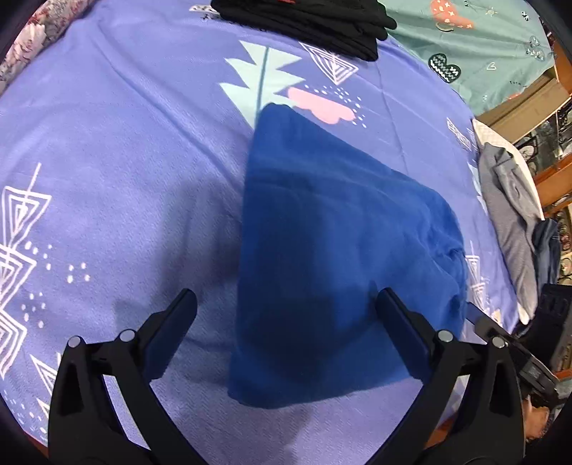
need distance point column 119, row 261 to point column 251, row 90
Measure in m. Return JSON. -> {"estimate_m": 0.202}
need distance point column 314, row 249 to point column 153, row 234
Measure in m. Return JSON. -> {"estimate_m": 0.105}
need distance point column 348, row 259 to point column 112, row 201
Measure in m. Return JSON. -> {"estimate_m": 0.165}
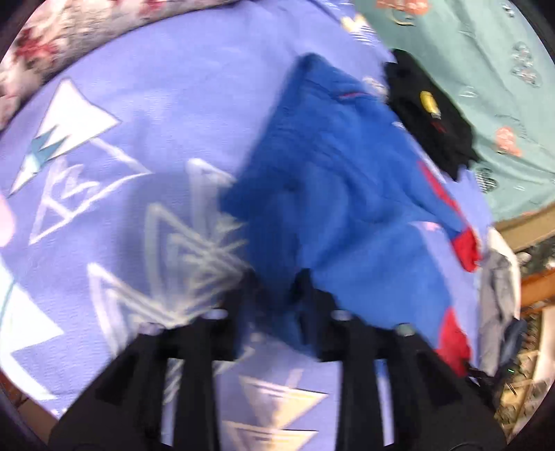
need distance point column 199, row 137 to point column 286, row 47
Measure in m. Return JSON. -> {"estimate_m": 0.211}
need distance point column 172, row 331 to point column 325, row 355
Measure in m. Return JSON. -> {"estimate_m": 0.061}
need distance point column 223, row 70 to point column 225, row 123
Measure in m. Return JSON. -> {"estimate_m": 0.077}
